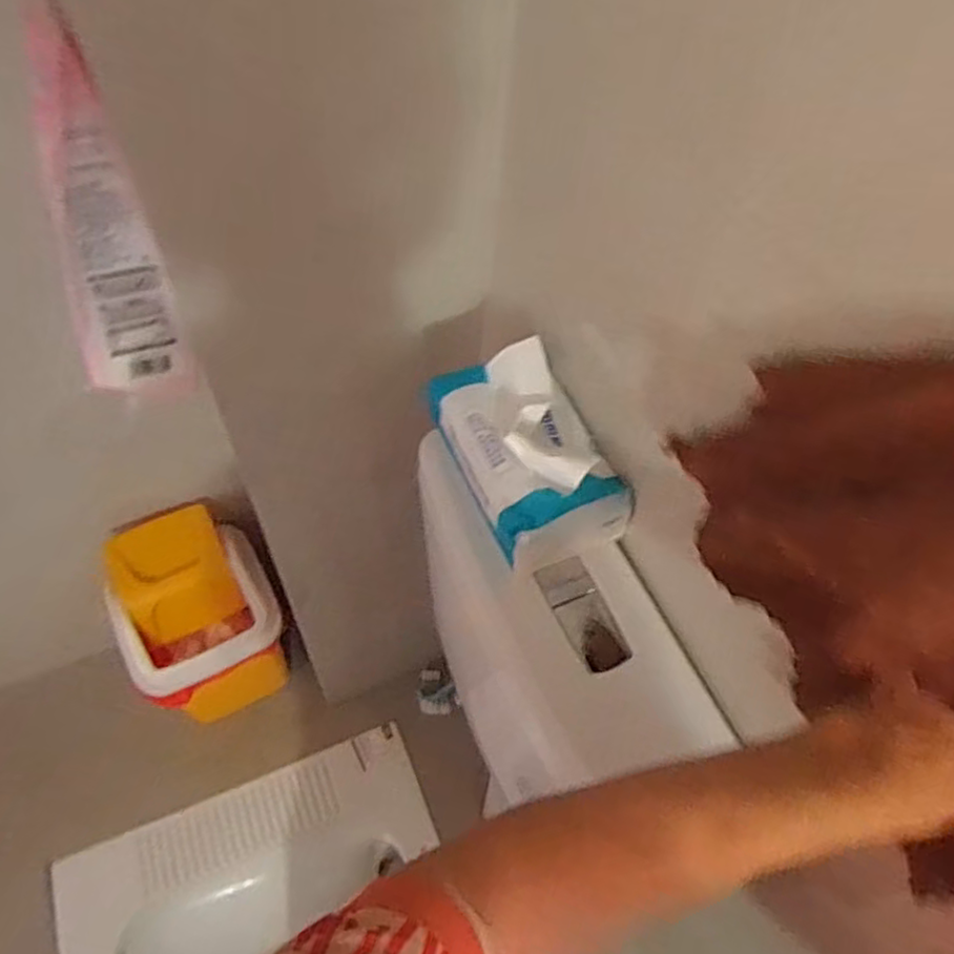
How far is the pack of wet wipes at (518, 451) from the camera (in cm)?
53.0
